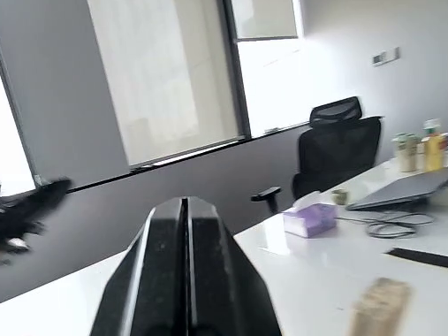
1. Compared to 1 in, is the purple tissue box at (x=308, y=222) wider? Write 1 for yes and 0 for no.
1
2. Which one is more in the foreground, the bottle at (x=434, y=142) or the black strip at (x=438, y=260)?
black strip
